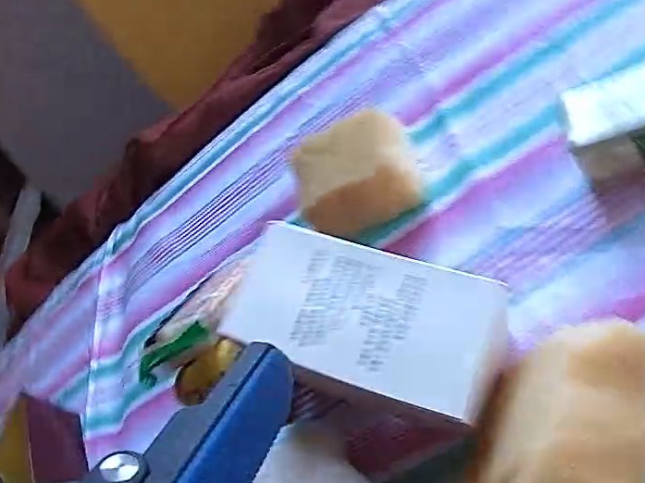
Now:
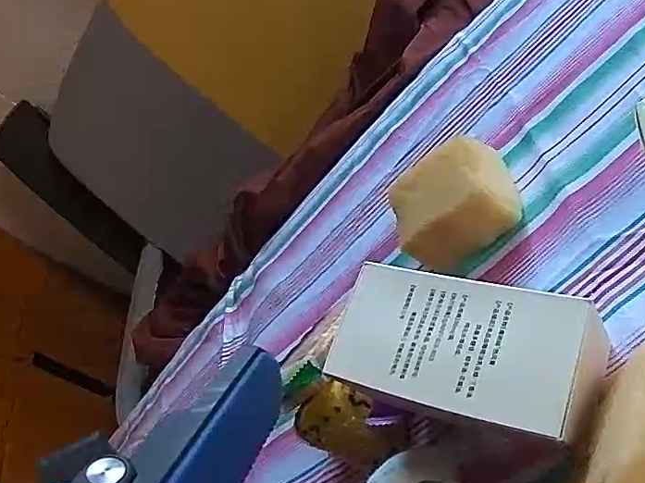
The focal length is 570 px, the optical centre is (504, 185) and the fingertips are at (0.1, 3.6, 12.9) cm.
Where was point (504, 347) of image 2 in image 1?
[414, 324]
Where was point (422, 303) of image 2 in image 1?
[327, 270]
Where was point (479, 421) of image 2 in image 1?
[384, 397]
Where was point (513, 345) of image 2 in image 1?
[423, 322]
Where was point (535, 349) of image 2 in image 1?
[445, 328]
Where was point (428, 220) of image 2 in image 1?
[335, 187]
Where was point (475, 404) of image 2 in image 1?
[380, 379]
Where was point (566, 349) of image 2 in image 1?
[475, 331]
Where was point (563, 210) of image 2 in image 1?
[470, 194]
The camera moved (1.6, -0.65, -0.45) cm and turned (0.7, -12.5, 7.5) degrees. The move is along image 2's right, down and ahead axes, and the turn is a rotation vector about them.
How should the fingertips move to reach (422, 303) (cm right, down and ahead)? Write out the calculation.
Same point in image 1: (327, 270)
Lens distortion: too large to triangulate
Estimated depth ≈ 20.5 cm
Right of the camera = (x − centre x) × depth ÷ focal length = (422 − 504) × 20.5 ÷ 570 = -2.9 cm
Down from the camera = (y − centre y) × depth ÷ focal length = (303 − 185) × 20.5 ÷ 570 = 4.2 cm
Offset = (right, down, depth) − fingertips = (-2.9, 4.2, 20.5) − (0.1, 3.6, 12.9) = (-3.0, 0.6, 7.6) cm
Between the fingers? no
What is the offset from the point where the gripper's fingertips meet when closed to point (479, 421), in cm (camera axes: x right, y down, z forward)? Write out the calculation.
Same point in image 1: (384, 397)
Lens distortion: too large to triangulate
Estimated depth ≈ 17.6 cm
Right of the camera ≈ -0.8 cm
Down from the camera ≈ 7.8 cm
Offset = (right, down, depth) − fingertips = (-0.8, 7.8, 17.6) − (0.1, 3.6, 12.9) = (-0.9, 4.2, 4.7) cm
Between the fingers? no
